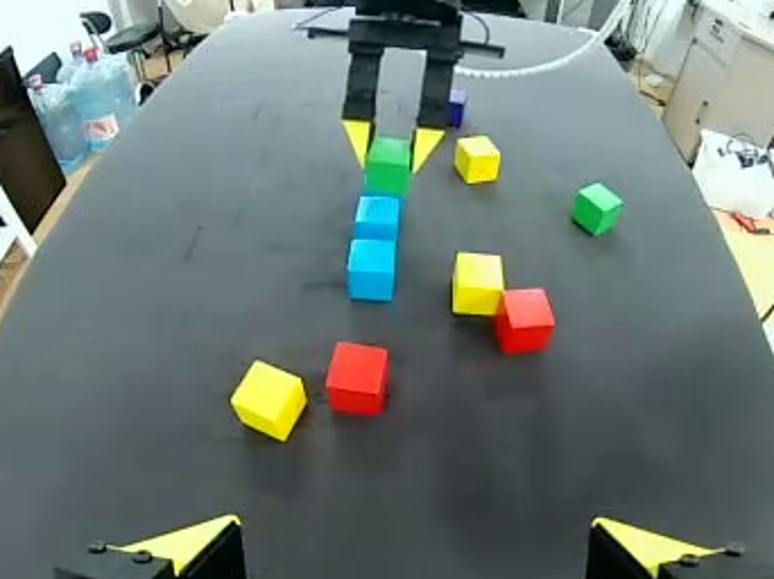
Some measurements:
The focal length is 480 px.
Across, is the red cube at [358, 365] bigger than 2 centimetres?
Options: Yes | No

Yes

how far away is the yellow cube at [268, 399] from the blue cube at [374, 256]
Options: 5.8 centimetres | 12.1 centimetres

12.1 centimetres

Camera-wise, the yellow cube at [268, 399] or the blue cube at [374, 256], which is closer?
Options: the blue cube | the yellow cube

the yellow cube

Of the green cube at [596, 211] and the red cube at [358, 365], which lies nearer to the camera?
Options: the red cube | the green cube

the red cube

